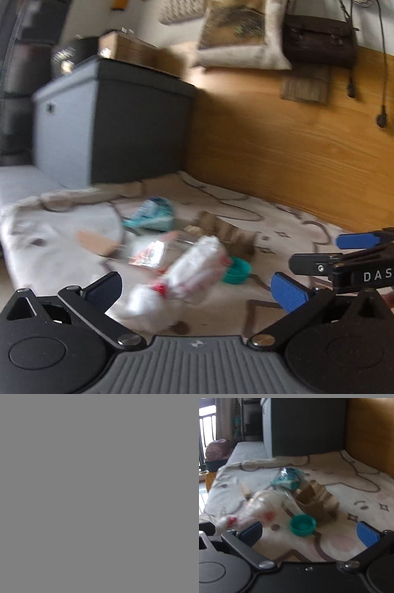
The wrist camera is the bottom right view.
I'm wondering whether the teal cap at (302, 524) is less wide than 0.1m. yes
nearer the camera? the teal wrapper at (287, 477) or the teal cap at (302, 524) Looks like the teal cap.
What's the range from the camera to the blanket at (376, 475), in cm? It's roughly 49.2cm from the lens.
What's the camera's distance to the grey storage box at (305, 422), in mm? It's about 577mm away.
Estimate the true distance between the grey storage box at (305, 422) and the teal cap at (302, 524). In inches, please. 17.8in or so.
